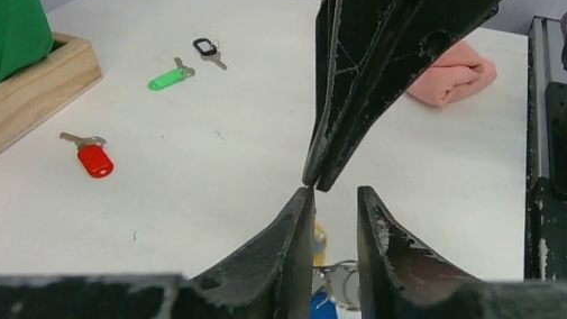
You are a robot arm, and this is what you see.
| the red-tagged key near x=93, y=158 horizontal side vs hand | left |
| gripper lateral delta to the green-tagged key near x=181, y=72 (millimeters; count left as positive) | 192 |
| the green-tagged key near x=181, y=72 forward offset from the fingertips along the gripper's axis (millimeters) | 327 |
